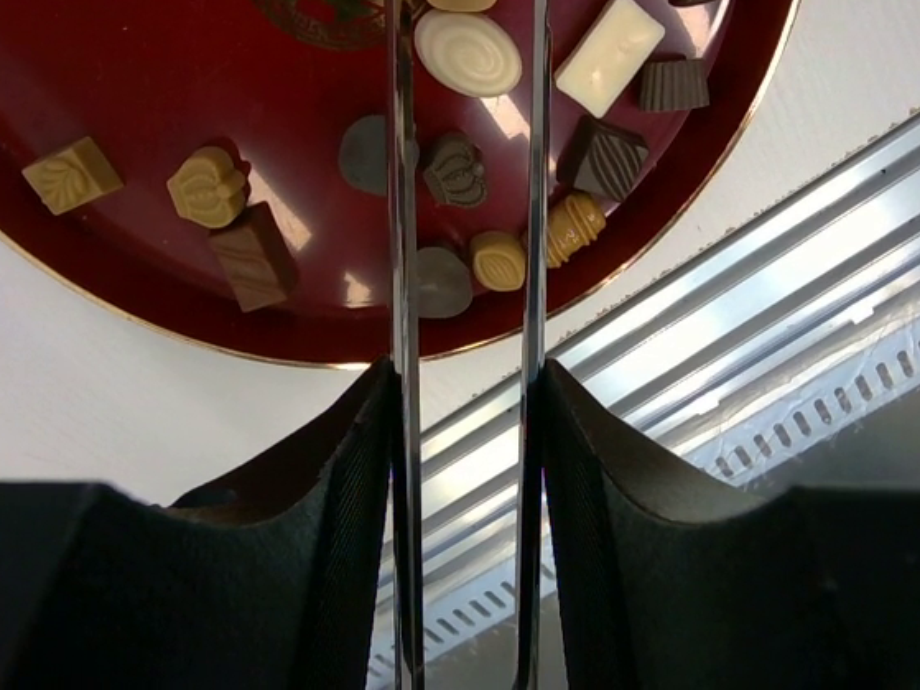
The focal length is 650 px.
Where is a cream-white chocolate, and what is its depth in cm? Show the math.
Location: (594, 76)
Edges: (575, 100), (643, 11)
Apparent span = sqrt((643 - 575)^2 + (100 - 11)^2) = 112 px
True span ≈ 3.6 cm
Distance = focal length * true span / apparent span = 650 * 3.6 / 112 = 20.9 cm
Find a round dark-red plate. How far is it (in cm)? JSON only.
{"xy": [162, 30], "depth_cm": 21.6}
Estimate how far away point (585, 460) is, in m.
0.091
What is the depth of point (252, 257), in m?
0.238
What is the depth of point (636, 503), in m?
0.071
